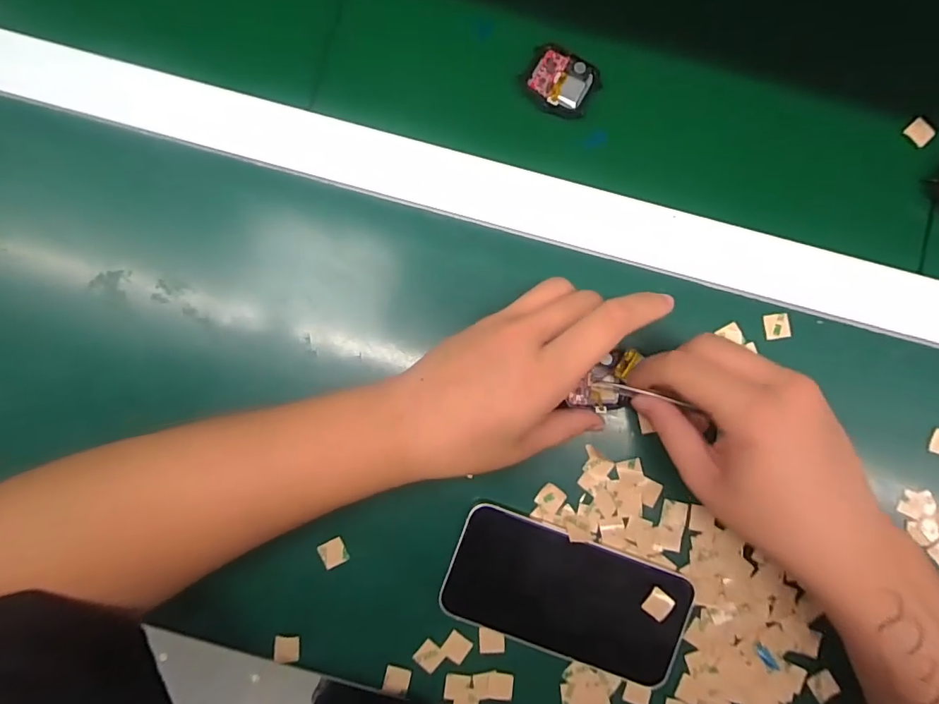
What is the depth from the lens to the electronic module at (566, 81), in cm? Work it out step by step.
Edges: (534, 54), (599, 89)
Actual size across the view ≈ 4.8 cm
Size in pixels = √((599 - 534)² + (89 - 54)²) = 74 px
Focal length ≈ 490 px
Distance from the camera = focal length × actual size / size in pixels = 490 × 4.8 / 74 = 31.8 cm
